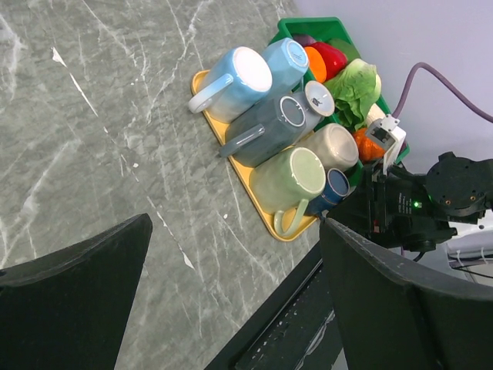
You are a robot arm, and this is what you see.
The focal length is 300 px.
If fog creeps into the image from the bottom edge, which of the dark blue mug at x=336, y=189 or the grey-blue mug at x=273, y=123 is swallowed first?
the dark blue mug

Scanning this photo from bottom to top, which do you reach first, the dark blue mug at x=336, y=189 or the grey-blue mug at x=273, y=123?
the dark blue mug

